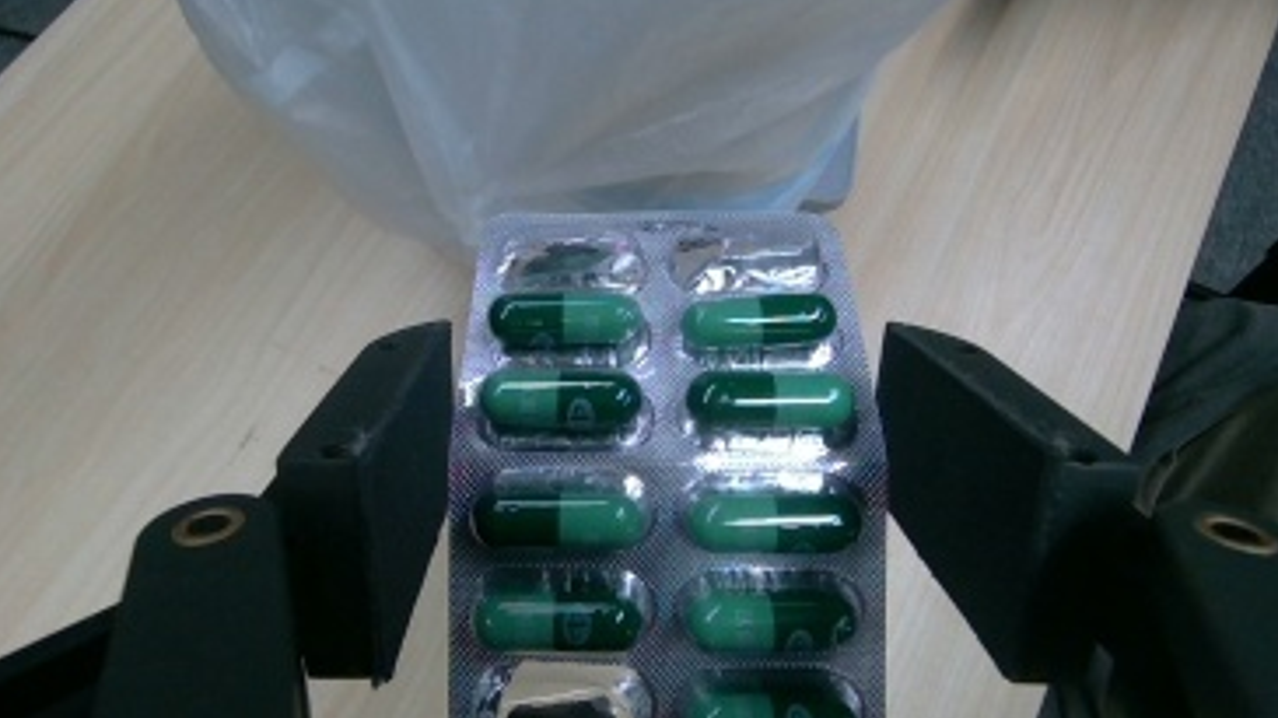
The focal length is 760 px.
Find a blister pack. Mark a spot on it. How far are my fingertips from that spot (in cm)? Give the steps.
Where the fingertips would meet: pixel (667, 369), depth ≈ 11.2 cm
Blister pack: pixel (667, 460), depth ≈ 8.6 cm
Forward = object depth - fingertip depth = 8.6 - 11.2 = -2.6 cm
Right of the fingertips ≈ -0.3 cm
Down from the fingertips ≈ 0.9 cm
Total distance = sqrt(forward^2 + right^2 + down^2) = sqrt((-2.6)^2 + (-0.3)^2 + 0.9^2) = 2.8 cm
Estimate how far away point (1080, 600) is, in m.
0.069
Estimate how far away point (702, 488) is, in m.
0.084
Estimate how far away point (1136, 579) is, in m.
0.064
